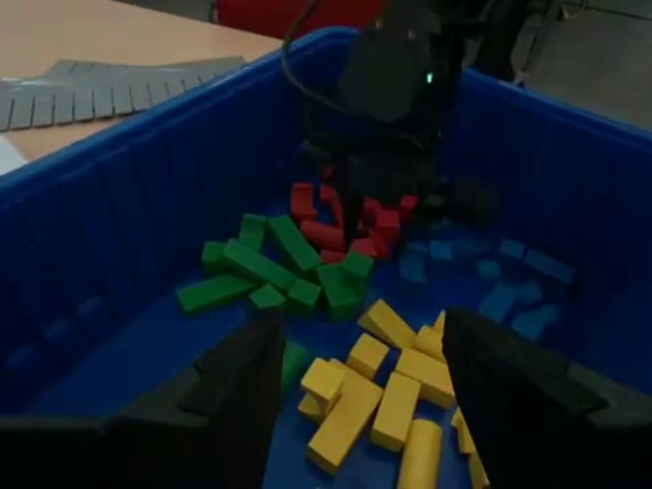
Has the spot at pixel 344,352 got more than 20 cm of space between it and the camera? Answer yes or no. yes
Give me the range from the camera to the spot at pixel 329,166. Measure in cm. 43.0 cm
Report the depth value at the spot at pixel 511,368. Measure in cm. 7.4 cm
Is the camera closer to the spot at pixel 492,93 than to the spot at pixel 326,404? Answer yes or no. no
From where this photo was taken, how far away is the spot at pixel 531,376 in cm? 6.9 cm
Estimate the real-world distance between the spot at pixel 531,376 and the spot at pixel 326,404. Measure in cm. 32.3 cm
How far away from the viewer does the spot at pixel 414,337 sit in cm? 43.8 cm
